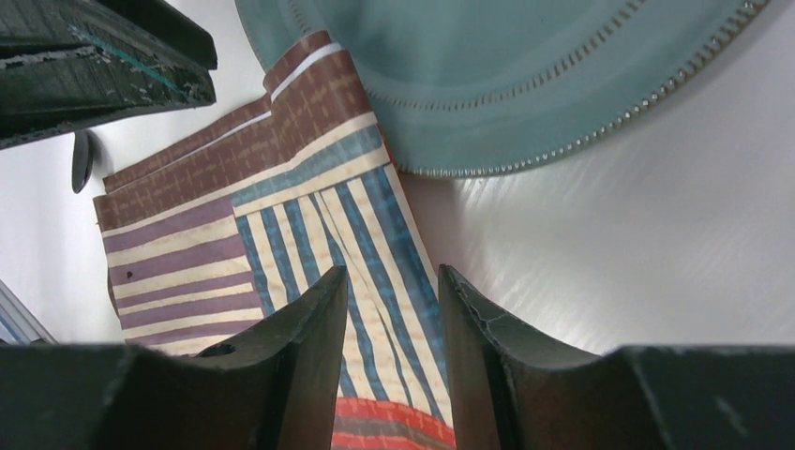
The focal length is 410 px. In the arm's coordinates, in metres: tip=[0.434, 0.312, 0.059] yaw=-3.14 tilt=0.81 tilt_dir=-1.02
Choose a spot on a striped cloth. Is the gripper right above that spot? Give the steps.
Striped cloth: pixel (266, 202)
Going straight down, the gripper lands at: (419, 255)
Gap right in the picture ≈ -0.110 m
Gap up in the picture ≈ 0.010 m
Picture right, in the arm's axes = (cos(yaw), sin(yaw)) = (cos(-3.14), sin(-3.14)) = (-1.000, -0.002)
Picture up, in the arm's axes = (-sin(yaw), cos(yaw)) = (0.002, -1.000)
Move = gap right × picture right + gap up × picture up = -0.110 × (-1.000, -0.002) + 0.010 × (0.002, -1.000) = (0.110, -0.010) m
New position = tip + move = (0.434, 0.312) + (0.110, -0.010) = (0.544, 0.302) m
Distance to move = √(0.110² + (-0.010)²) = 0.110 m
Lined up (within 0.02 m)? 0.110 ≥ 0.02, so no
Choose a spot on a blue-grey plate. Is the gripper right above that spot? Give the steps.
Blue-grey plate: pixel (503, 80)
Going straight down, the gripper lands at: (419, 255)
Gap right in the picture ≈ 0.028 m
Gap up in the picture ≈ 0.069 m
Picture right, in the arm's axes = (cos(yaw), sin(yaw)) = (cos(-3.14), sin(-3.14)) = (-1.000, -0.002)
Picture up, in the arm's axes = (-sin(yaw), cos(yaw)) = (0.002, -1.000)
Move = gap right × picture right + gap up × picture up = 0.028 × (-1.000, -0.002) + 0.069 × (0.002, -1.000) = (-0.028, -0.069) m
New position = tip + move = (0.434, 0.312) + (-0.028, -0.069) = (0.406, 0.243) m
Distance to move = √((-0.028)² + (-0.069)²) = 0.074 m
Lined up (within 0.02 m)? 0.074 ≥ 0.02, so no
